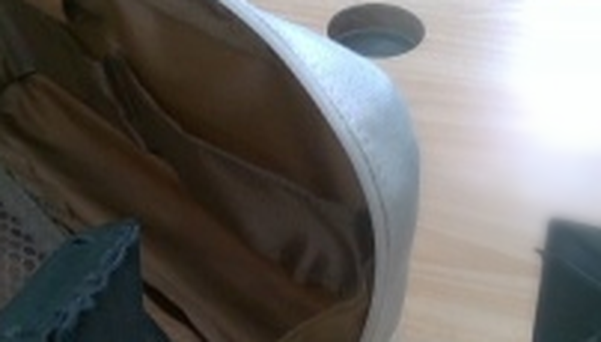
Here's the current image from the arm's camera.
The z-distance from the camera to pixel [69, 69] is 26 cm.
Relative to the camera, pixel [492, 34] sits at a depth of 34 cm.
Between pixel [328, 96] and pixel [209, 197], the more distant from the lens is pixel [209, 197].
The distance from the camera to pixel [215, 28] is 16 cm.
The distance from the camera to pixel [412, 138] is 14 cm.
